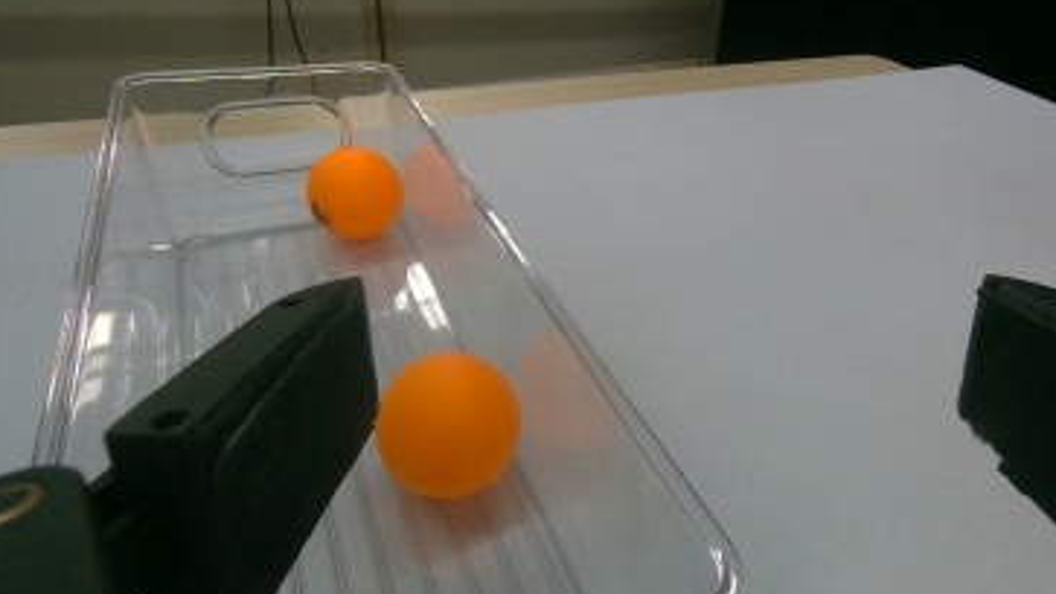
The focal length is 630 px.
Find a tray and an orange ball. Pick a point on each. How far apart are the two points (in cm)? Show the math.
Tray: at (586, 534), depth ≈ 18.4 cm
Orange ball: at (449, 409), depth ≈ 17.1 cm
Offset across the image ≈ 5.4 cm
Depth offset = 18.4 − 17.1 = 1.3 cm
Distance = √(offset across the image² + depth offset²) = √(5.4² + 1.3²) = 5.6 cm
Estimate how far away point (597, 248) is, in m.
0.307
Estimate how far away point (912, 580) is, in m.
0.184
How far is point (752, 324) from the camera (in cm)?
27.1
